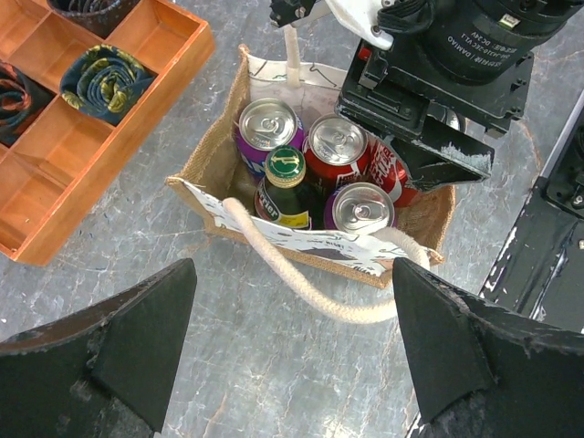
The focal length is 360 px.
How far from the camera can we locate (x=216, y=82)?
0.47 m

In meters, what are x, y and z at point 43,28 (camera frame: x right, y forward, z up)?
(-0.312, 0.433, 0.233)

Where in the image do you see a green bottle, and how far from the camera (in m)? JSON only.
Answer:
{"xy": [285, 168], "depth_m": 0.241}

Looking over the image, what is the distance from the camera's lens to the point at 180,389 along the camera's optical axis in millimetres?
378

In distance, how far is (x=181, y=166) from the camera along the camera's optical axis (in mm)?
438

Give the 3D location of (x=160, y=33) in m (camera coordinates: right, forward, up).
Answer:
(-0.187, 0.479, 0.251)

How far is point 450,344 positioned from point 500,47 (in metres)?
0.14

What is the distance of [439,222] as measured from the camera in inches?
11.60

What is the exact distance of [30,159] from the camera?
0.42 meters

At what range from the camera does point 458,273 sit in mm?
411

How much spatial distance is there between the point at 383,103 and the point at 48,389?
0.19 m

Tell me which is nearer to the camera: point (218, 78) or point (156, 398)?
point (156, 398)

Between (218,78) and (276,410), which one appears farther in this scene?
(218,78)

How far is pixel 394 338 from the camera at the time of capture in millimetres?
393

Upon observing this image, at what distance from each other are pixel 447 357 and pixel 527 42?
144mm

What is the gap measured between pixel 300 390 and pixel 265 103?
0.974 feet

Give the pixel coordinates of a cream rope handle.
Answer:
(301, 292)

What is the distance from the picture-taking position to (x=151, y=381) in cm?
10.3

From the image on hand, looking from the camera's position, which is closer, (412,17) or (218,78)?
(412,17)
